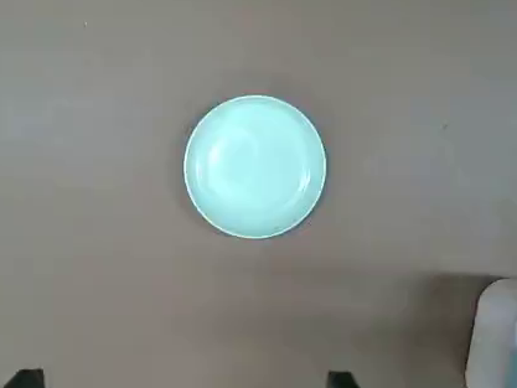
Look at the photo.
the green plate depth from viewpoint (meters) ... 0.684
the green plate measured width (meters) ... 0.199
